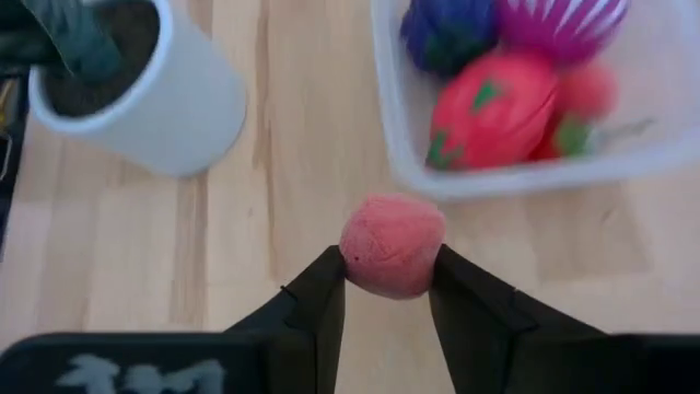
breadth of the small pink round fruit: 27 mm
